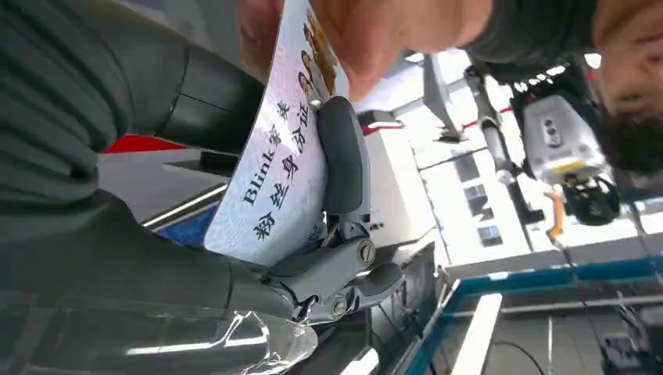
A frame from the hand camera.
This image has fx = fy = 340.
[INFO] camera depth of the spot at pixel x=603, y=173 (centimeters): 155.2
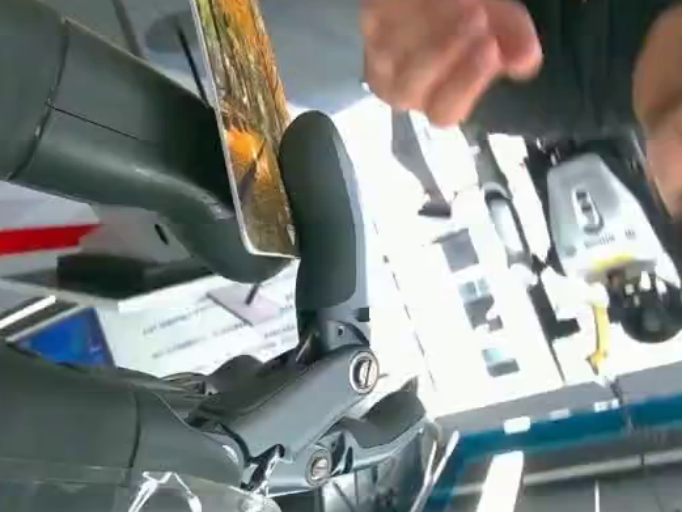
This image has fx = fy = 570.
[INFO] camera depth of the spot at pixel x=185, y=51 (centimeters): 255.7
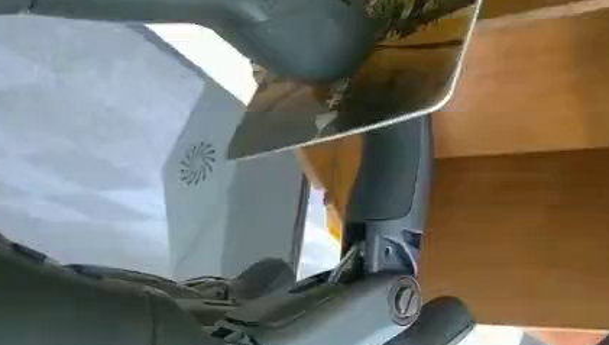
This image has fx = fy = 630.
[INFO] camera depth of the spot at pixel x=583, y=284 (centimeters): 21.6
